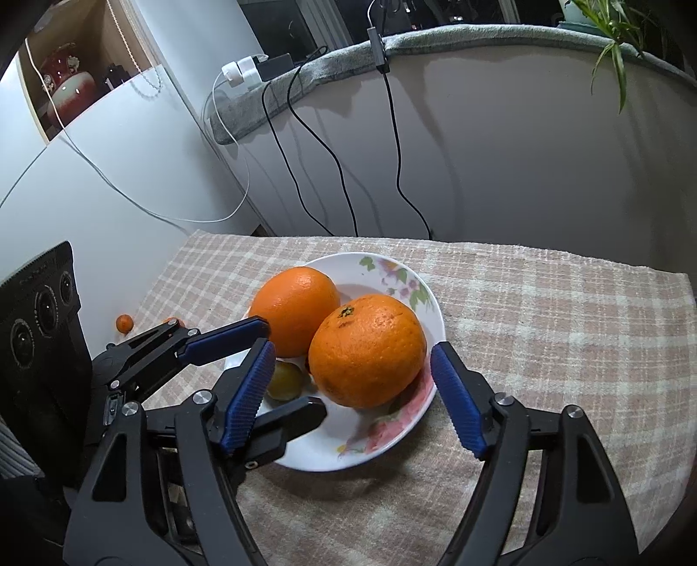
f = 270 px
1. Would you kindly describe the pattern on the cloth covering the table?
The cloth has a checked pattern of pale and pinkish-brown bands.
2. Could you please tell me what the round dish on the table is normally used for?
Serving or holding food
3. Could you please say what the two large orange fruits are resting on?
A white plate
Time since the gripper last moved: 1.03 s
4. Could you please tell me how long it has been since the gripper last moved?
1.03 s
5. For this image, is the point at column 495, row 147 less than 40cm away from the camera? Yes or no?
yes
6. Nearer to camera: the point at column 252, row 109, or the stem scar at column 347, row 312?
stem scar at column 347, row 312
7. In terms of depth, which comes first from the camera: the small yellow-green fruit at column 285, row 381 or the white flowered plate at column 383, row 439?
white flowered plate
